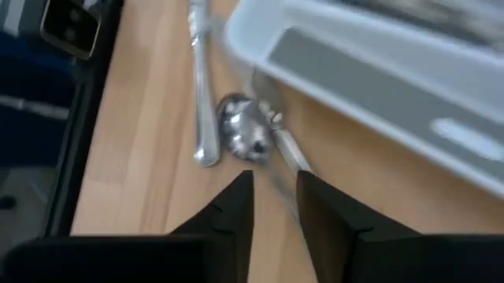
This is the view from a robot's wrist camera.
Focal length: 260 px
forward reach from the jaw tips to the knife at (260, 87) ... 4.3 inches.
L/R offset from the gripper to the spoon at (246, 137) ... 0.6 inches to the left.
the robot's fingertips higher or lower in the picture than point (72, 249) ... Higher.
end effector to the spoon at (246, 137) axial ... 3.6 inches.
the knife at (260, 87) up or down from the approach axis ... Up.
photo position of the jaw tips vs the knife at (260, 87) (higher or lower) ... Lower.
